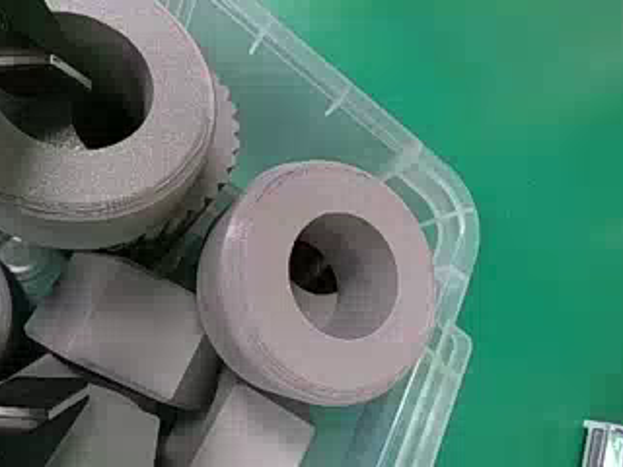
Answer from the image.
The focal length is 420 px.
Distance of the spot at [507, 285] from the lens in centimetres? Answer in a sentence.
I'd estimate 43.1 cm.

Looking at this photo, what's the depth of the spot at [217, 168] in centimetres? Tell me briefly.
Roughly 19.2 cm from the viewpoint.

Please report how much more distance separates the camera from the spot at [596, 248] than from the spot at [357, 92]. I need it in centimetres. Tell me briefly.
About 29.6 cm.

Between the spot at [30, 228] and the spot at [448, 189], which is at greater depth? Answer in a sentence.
I'd go with the spot at [448, 189].

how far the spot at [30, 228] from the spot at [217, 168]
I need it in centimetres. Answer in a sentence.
The distance is about 8.0 cm.

